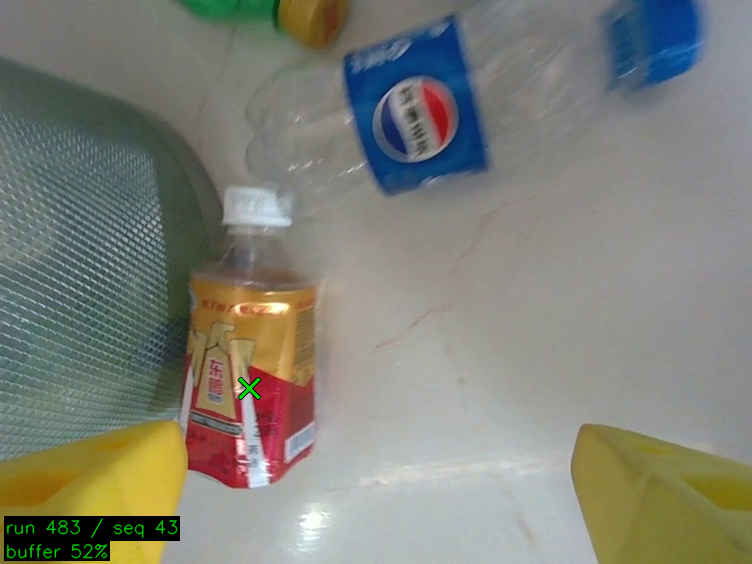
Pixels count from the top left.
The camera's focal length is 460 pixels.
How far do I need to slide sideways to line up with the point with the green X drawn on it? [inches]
2.2 in left
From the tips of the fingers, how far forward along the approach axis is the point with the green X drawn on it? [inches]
3.4 in
